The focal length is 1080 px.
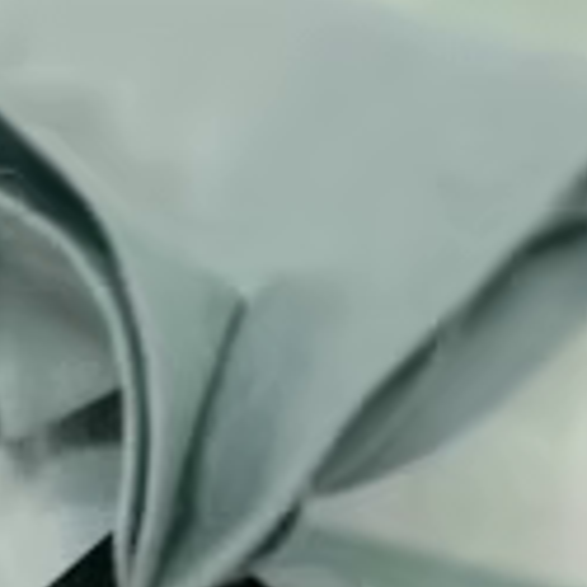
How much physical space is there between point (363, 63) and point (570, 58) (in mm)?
43

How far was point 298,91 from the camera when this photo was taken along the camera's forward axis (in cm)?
25.5

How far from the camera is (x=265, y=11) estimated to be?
25.8cm

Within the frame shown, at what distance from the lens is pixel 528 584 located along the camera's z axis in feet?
0.92

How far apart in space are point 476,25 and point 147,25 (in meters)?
0.08

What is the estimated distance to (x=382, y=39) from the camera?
0.819 feet

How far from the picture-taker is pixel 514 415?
265mm

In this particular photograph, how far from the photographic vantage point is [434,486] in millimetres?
277

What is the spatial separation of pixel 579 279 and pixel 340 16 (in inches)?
3.13

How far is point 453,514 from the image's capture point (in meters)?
0.28

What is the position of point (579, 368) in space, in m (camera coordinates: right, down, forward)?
(0.065, 0.017, 0.257)

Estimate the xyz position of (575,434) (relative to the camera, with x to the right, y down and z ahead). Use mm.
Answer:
(66, 34, 265)

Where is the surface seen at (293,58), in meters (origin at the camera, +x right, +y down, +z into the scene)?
(0.000, -0.054, 0.255)

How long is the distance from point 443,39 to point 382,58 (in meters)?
0.01

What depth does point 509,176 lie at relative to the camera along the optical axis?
9.57 inches

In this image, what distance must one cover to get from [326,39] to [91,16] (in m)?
0.06

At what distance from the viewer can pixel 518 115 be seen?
0.797 feet

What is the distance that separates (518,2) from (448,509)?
123 millimetres
